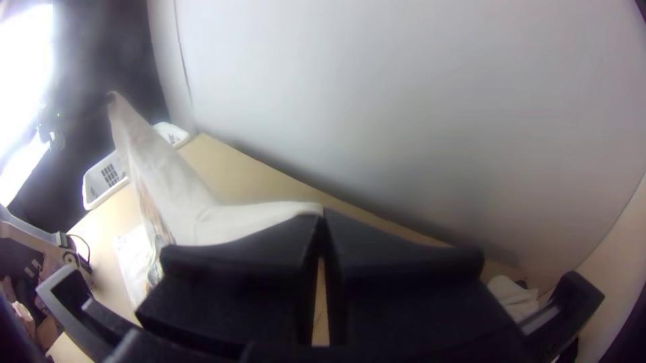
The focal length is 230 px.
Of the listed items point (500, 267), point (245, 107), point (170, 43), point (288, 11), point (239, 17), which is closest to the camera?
point (500, 267)

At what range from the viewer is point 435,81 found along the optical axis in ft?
1.343

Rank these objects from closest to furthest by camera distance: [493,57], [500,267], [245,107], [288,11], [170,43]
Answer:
[493,57], [500,267], [288,11], [245,107], [170,43]

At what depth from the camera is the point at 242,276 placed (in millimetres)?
37

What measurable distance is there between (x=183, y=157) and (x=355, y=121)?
0.616 m

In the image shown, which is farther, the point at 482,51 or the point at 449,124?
the point at 449,124

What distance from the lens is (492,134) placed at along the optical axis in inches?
15.20

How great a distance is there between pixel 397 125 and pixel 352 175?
0.220 m

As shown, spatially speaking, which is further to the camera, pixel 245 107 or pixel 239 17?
pixel 245 107

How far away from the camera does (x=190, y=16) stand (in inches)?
29.67

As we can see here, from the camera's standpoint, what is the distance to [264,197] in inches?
23.04

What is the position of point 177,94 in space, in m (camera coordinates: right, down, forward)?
(-0.877, -0.361, 1.160)

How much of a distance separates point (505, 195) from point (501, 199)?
1.3 cm

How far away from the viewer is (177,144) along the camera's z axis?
77.1 centimetres

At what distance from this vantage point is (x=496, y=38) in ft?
0.959

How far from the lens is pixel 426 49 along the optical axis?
385 mm

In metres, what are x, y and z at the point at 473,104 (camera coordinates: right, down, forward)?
(0.299, -0.099, 0.384)

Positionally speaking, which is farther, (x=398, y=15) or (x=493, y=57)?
(x=398, y=15)

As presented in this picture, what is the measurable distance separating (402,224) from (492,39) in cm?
55.1

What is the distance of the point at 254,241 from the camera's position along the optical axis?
0.189 feet

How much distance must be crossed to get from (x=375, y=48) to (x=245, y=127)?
60.0cm

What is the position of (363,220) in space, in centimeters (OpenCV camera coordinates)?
(9.4, 15.7, 53.0)

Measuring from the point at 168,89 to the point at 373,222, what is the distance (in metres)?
1.479
